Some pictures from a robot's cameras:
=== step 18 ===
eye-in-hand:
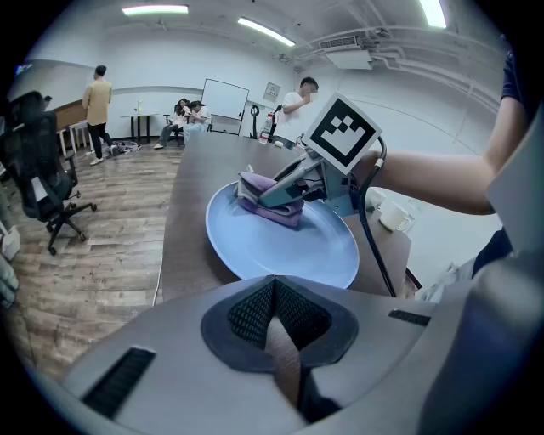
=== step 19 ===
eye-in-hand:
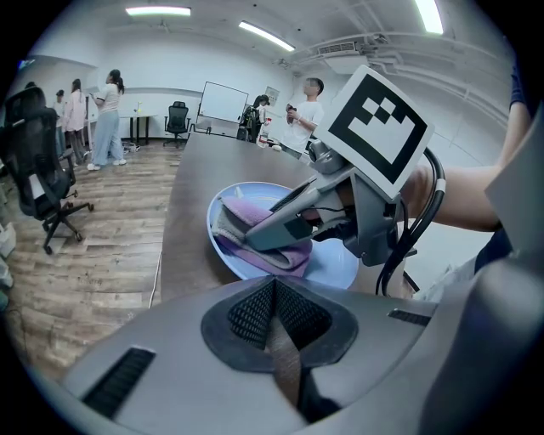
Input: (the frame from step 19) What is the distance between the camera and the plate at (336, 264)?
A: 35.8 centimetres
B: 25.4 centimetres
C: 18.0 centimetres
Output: C: 18.0 centimetres
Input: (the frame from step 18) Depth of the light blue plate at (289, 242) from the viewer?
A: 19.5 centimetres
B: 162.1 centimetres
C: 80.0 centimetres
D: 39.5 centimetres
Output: A: 19.5 centimetres
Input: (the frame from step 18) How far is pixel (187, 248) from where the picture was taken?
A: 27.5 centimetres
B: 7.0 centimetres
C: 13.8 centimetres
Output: C: 13.8 centimetres
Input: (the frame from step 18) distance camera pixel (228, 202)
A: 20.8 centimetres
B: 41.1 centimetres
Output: A: 20.8 centimetres
